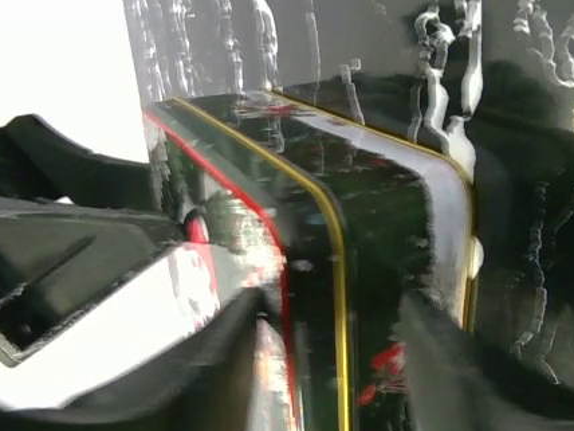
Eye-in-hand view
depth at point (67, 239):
221 millimetres
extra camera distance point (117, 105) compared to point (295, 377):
520 millimetres
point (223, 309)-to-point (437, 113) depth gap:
29 millimetres
